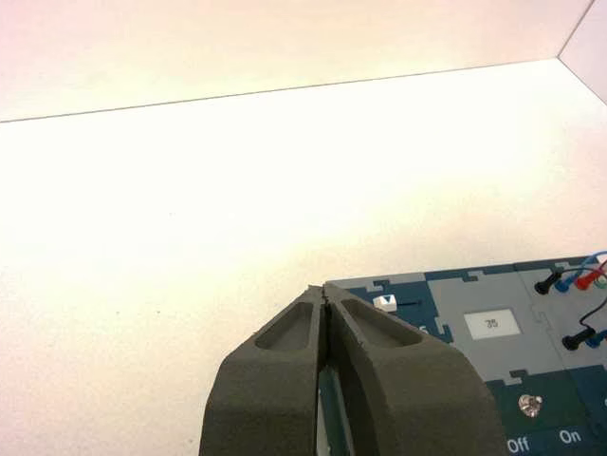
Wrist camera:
Question: In this image, which is closer: the spot at x=475, y=274 or the spot at x=460, y=52?
Answer: the spot at x=475, y=274

Question: Let me know whether the spot at x=490, y=278 is farther from the camera than 30 cm. Yes or no?
Answer: yes

Question: What distance is the spot at x=242, y=316 from the camera at in cm?
Answer: ~45.2 cm

Question: For this image, determine the depth of the spot at x=396, y=285. I need it in cm.
Answer: ~39.4 cm

Question: What distance is the spot at x=370, y=87 from the camera at in cm?
Answer: ~71.1 cm

Question: What's the distance from my viewpoint to the spot at x=327, y=184 in cm?
Answer: ~57.4 cm

Question: How far do you reckon the spot at x=475, y=274 is from the spot at x=396, y=285 in cm?
Answer: ~8.5 cm

Question: dist the spot at x=490, y=278 to the spot at x=460, y=52 in cm?
Answer: ~49.8 cm

